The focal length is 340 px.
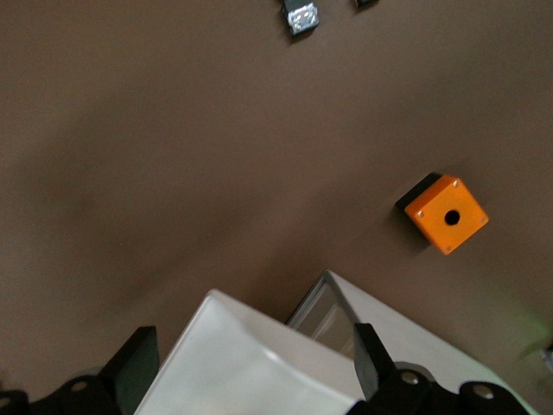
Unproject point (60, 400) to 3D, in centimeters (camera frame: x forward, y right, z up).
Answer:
(9.8, -6.5, -5.7)

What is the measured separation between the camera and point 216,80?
0.430 meters

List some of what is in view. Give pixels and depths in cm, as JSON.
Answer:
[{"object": "orange box", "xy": [446, 215], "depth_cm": 44.0}]

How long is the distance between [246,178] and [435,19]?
32.3 centimetres

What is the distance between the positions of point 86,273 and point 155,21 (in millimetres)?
355

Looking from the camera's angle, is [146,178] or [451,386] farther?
[146,178]

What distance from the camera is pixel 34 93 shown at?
41.7 cm

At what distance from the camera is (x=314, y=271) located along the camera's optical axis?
50.5 cm

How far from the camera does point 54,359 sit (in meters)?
0.507

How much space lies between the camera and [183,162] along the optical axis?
45.2cm

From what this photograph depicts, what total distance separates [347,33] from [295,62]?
0.077m

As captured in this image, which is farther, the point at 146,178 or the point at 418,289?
the point at 418,289

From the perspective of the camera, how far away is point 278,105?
443 mm

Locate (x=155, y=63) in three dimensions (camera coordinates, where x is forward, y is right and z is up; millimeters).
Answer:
(419, -155, 184)

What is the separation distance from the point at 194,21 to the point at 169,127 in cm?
13.4

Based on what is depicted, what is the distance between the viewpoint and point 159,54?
1.369ft

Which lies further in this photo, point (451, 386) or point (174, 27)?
point (174, 27)

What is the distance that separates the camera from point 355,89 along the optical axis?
44.6 centimetres
